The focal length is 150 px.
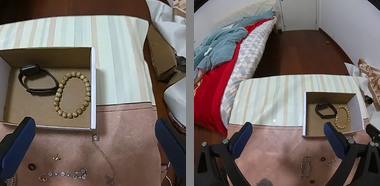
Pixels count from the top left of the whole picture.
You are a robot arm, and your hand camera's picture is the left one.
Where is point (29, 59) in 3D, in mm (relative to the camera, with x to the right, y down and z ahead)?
(-114, -58, 243)

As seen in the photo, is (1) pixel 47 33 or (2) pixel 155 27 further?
(2) pixel 155 27

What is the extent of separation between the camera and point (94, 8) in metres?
0.90

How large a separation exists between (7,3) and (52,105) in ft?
3.92

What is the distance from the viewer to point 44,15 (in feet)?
2.87

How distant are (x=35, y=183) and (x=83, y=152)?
112mm

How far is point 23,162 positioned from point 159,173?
0.26 metres

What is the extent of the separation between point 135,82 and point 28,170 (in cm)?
26.2

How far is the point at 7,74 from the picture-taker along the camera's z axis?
0.26 meters

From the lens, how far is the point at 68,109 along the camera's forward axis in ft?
0.84

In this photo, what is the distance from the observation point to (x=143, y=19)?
890 millimetres

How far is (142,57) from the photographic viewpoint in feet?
0.99

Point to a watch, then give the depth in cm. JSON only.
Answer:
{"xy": [38, 81], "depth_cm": 27.0}

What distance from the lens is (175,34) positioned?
568 mm

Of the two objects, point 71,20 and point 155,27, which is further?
point 155,27

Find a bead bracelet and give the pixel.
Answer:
[72, 95]

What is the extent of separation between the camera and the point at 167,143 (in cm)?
8.6

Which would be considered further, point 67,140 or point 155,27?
point 155,27

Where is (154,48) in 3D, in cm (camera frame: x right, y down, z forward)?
(31.2, -21.8, 67.7)
